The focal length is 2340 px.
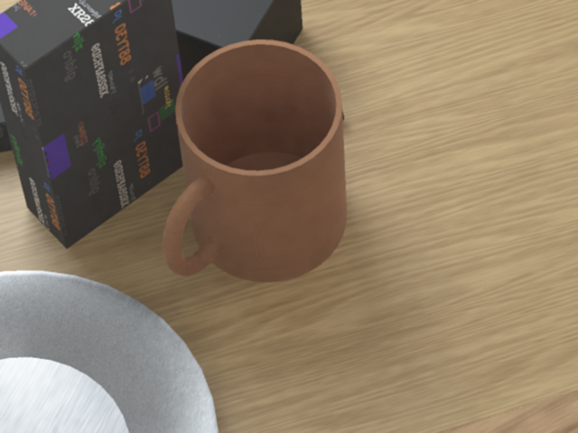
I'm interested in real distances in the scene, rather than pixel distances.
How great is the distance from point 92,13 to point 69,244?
0.172 metres

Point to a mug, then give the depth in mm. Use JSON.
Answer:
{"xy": [259, 130], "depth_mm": 1310}

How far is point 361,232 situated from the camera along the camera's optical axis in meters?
1.301

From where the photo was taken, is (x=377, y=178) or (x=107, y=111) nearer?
(x=107, y=111)

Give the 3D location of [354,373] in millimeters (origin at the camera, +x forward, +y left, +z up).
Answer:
(1253, -35, -84)

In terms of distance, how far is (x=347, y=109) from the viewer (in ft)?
4.419

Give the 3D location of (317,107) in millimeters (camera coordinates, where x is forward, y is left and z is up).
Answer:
(1270, -15, 59)

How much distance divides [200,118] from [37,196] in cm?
10.1

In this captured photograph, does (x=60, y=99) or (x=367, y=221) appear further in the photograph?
(x=367, y=221)

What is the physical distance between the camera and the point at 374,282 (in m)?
1.283

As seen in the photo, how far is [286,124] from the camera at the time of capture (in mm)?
1302

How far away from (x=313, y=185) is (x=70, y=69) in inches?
5.55

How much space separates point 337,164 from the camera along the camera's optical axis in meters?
1.236

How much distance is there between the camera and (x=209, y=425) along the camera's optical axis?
1.220 metres

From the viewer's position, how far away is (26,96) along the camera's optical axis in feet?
3.895

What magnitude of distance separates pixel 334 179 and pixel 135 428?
168mm

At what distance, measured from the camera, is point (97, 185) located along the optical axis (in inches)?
50.42
